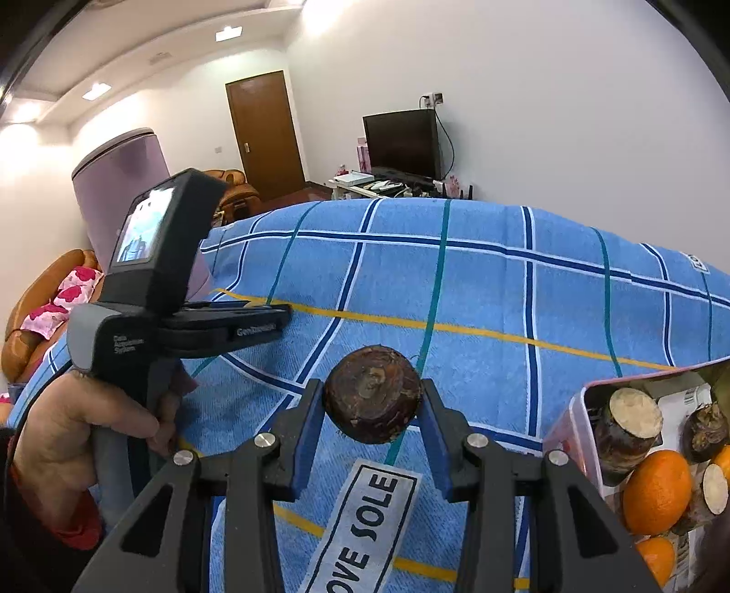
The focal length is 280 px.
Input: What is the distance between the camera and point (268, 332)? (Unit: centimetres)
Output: About 17.0 cm.
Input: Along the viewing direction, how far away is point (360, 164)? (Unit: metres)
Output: Approximately 2.189 m.
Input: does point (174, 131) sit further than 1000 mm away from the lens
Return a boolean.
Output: true
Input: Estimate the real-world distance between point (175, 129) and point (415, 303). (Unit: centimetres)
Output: About 446.6 cm.
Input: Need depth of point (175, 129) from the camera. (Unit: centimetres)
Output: 259.5 cm or so.
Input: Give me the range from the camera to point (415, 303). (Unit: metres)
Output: Looks like 0.224 m.
